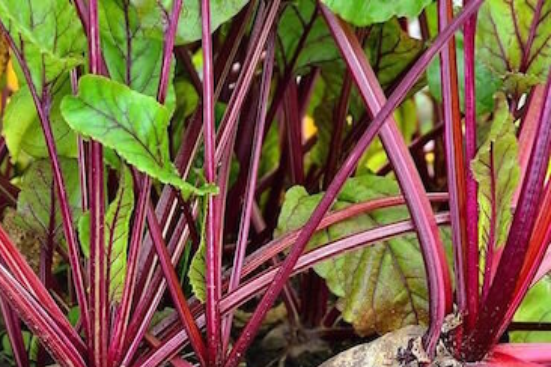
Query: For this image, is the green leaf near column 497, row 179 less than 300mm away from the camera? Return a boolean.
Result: False
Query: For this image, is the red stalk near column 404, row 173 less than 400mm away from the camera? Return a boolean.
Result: False
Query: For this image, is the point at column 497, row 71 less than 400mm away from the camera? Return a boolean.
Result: False
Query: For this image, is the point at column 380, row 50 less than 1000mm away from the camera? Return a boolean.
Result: True
